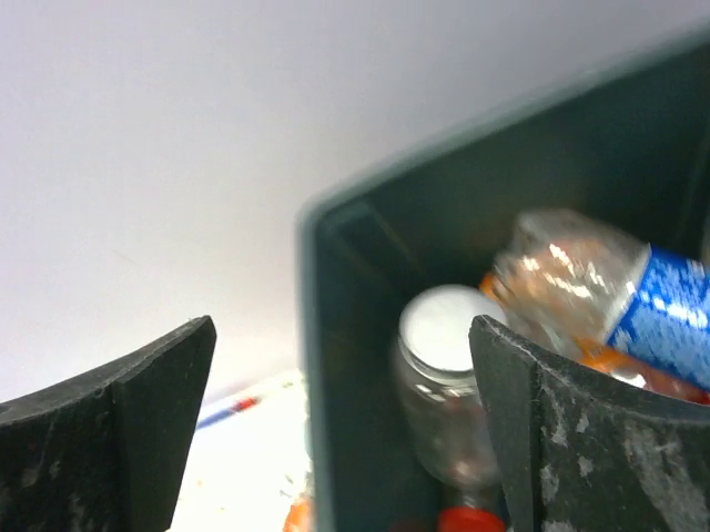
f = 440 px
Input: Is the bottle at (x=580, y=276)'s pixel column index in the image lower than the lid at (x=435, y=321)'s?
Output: No
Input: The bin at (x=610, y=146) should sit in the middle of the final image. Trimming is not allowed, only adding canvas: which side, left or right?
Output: Right
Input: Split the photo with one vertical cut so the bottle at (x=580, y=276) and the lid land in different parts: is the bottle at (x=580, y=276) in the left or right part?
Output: Right
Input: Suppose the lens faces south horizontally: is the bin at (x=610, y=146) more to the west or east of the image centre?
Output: West
